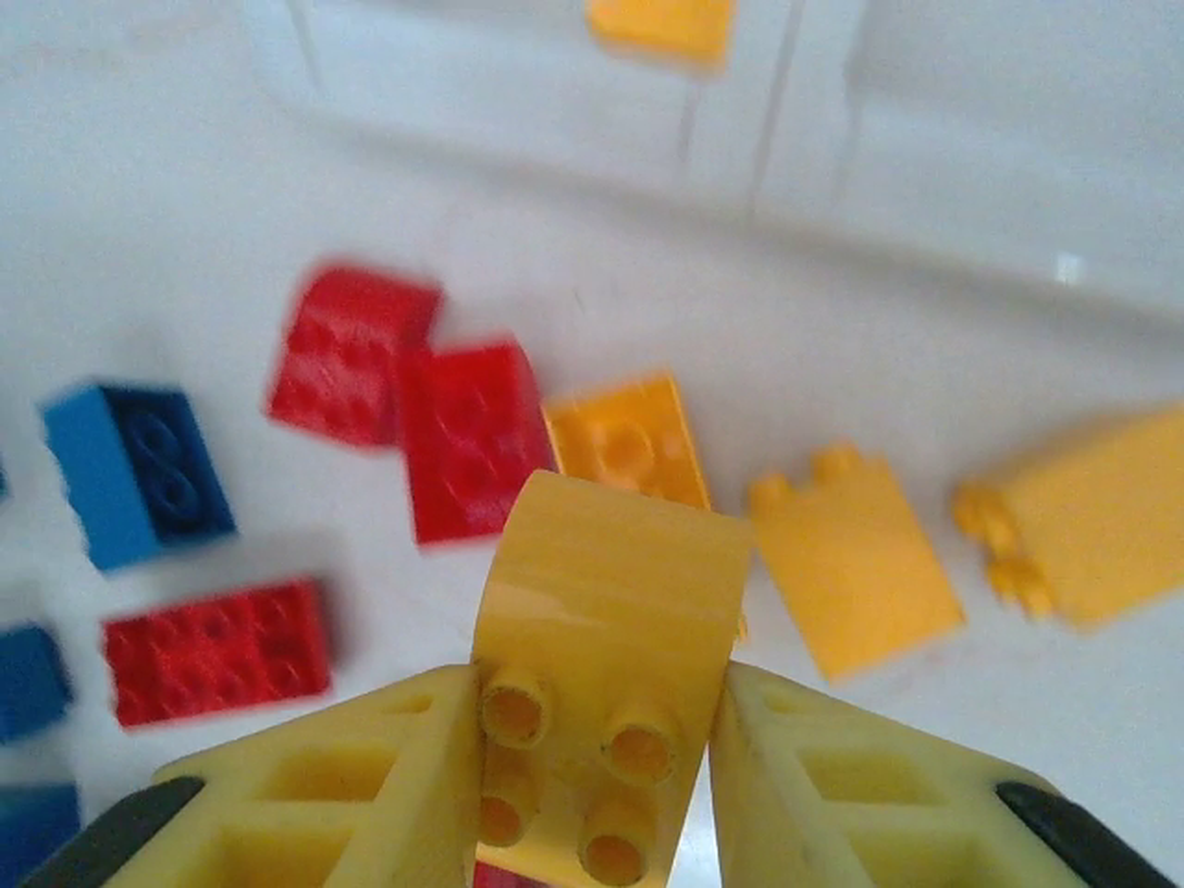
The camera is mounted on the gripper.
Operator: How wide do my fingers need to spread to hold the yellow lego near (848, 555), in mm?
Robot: Somewhere near 31 mm.
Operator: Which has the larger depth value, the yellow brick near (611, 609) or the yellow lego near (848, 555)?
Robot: That would be the yellow lego.
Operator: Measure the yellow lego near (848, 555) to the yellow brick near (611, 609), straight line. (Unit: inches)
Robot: Around 3.1 in, point to point.
